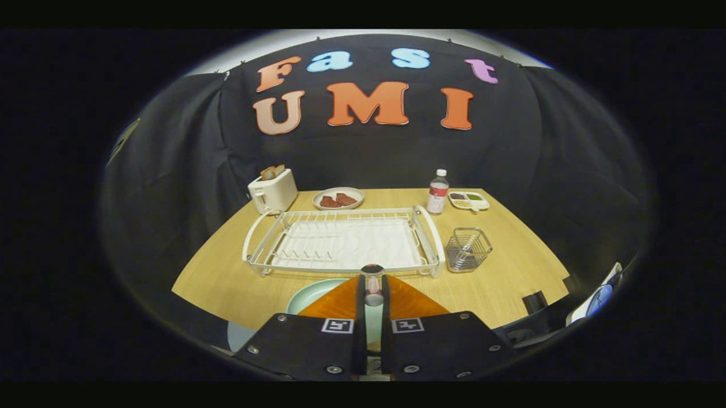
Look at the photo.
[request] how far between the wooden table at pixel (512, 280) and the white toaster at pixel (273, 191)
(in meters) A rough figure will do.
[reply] 0.79 m
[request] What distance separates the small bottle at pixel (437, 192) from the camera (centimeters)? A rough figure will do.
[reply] 56 cm
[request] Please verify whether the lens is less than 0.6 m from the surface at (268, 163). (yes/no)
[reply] No
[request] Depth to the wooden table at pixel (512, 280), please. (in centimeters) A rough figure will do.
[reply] 33 cm
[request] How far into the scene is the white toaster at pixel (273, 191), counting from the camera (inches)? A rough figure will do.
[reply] 24 in
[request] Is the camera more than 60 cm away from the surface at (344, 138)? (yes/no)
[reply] Yes
